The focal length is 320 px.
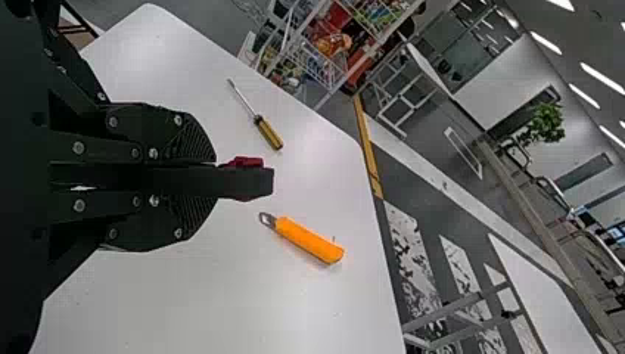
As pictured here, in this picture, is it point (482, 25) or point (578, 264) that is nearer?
point (578, 264)

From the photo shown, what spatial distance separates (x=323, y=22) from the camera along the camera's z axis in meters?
1.530

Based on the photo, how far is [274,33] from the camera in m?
2.009

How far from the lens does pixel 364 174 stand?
2.614 feet

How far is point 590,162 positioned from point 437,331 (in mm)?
7373

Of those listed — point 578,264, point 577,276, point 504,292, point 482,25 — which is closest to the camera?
point 504,292

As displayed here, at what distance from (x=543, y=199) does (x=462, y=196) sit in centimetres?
414.8

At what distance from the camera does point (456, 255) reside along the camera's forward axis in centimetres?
279.4

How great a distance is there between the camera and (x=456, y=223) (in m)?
3.289

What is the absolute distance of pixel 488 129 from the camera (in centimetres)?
709.4

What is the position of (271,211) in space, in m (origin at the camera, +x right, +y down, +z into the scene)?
(-0.071, 0.057, 0.502)

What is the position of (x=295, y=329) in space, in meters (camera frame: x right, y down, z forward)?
(-0.027, 0.192, 0.398)

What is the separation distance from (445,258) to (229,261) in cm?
256.8

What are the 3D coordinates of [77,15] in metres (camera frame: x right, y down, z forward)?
(-0.874, -0.583, 1.156)

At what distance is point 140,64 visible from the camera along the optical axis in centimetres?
50.7

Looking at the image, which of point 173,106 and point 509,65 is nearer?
point 173,106

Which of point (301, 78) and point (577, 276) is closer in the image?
point (301, 78)

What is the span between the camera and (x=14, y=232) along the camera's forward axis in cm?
9.6

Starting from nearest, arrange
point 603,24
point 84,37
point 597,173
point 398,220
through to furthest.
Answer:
point 84,37 → point 398,220 → point 603,24 → point 597,173

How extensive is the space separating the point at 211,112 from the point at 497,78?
7.471m

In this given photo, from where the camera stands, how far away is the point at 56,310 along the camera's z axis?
261 millimetres

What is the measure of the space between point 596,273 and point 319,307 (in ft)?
26.386

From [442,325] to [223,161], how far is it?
2.023 meters
